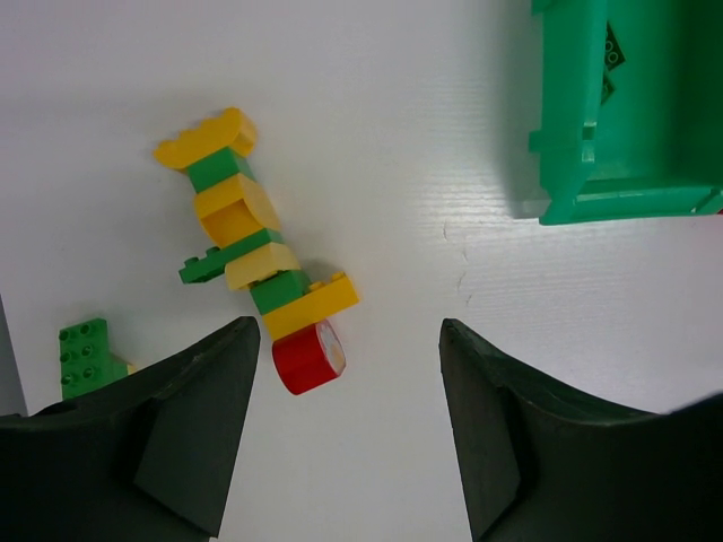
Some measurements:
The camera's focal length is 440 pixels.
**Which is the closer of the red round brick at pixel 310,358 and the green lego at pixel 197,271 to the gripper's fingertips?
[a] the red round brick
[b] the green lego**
[a]

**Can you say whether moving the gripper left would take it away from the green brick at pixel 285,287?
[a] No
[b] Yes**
[a]

